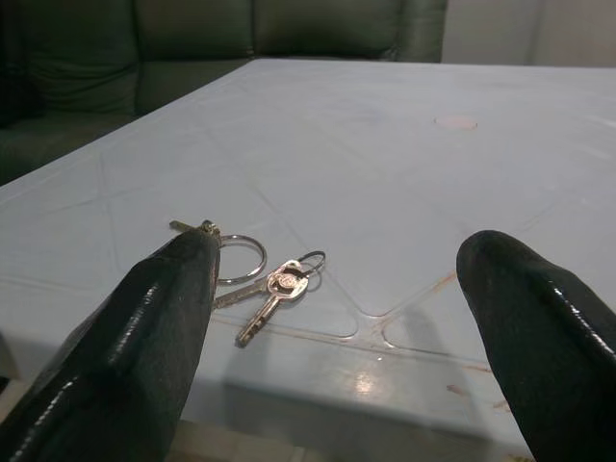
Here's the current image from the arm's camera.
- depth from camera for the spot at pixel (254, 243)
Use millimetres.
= 247
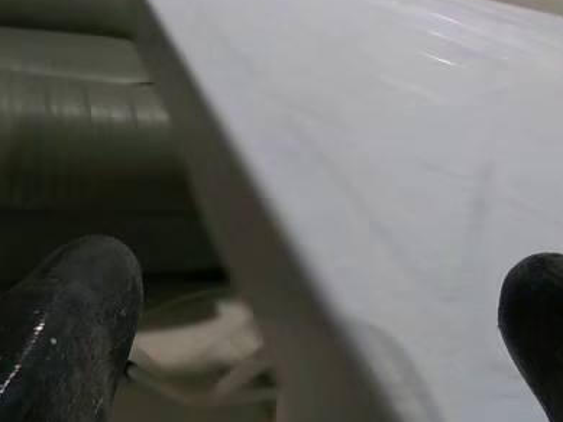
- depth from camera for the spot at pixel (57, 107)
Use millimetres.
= 873
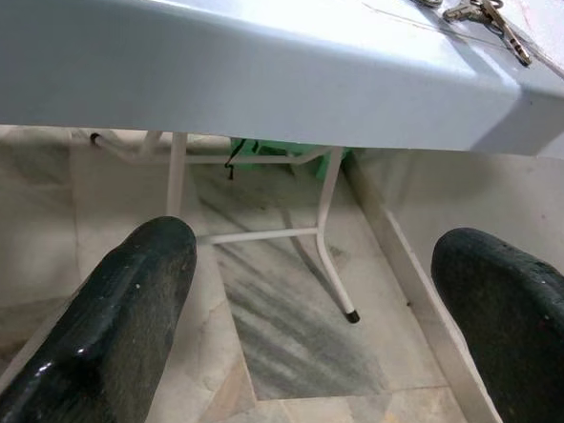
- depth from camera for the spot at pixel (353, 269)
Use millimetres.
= 1037
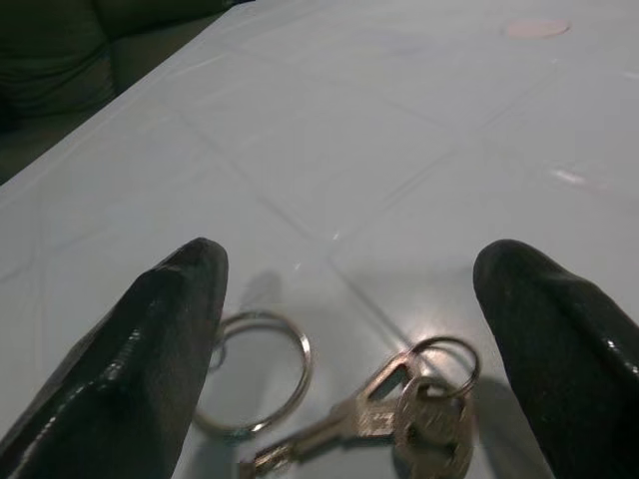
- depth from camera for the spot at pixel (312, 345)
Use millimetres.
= 130
